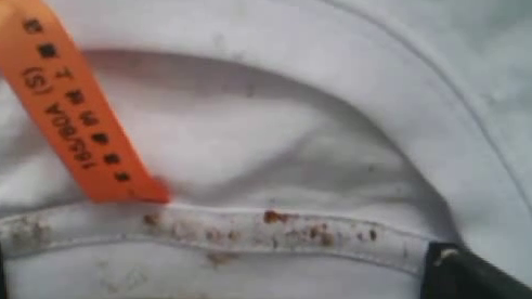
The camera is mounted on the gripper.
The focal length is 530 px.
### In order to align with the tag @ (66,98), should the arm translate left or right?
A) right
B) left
B

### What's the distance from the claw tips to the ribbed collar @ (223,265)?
0.4 cm

